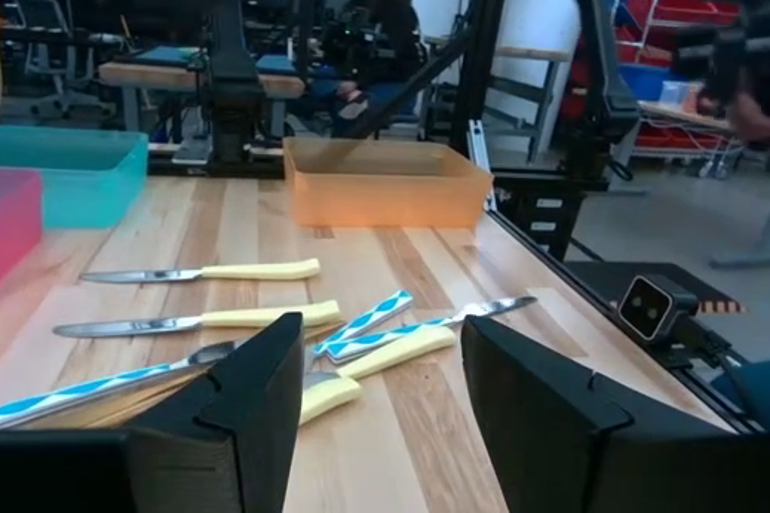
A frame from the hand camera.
<question>If the gripper's shell got scuffed by the yellow-handled knife seen at x=282, y=270, which side, right or left in the camera's view, would the scuff least likely be on?</question>
<answer>right</answer>
<question>In a selfie-style mirrored version of this photo, is the blade seen at x=137, y=276 on the left side?</question>
<answer>no</answer>
<question>To reach the yellow-handled knife seen at x=282, y=270 starting at the blade seen at x=137, y=276, which would be the wrong way to move in the image, right or left?</question>
<answer>left</answer>
